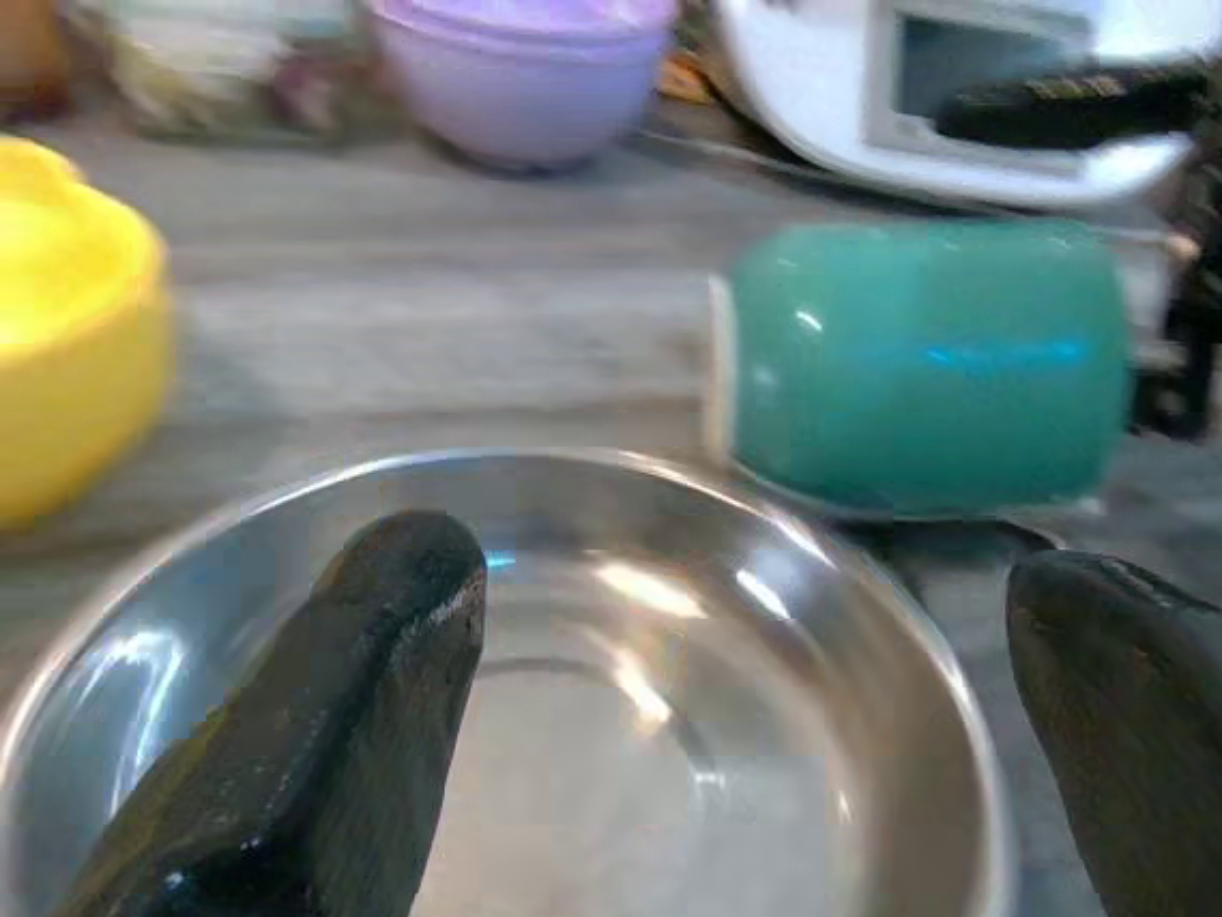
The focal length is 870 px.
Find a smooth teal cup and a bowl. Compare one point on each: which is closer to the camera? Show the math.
Smooth teal cup: pixel (924, 370), depth ≈ 20.4 cm
Bowl: pixel (527, 106), depth ≈ 38.1 cm
Compare the depths: 20.4 < 38.1
Closer to the camera: smooth teal cup
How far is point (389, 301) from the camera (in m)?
0.314
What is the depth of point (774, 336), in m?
0.209
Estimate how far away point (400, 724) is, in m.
0.072
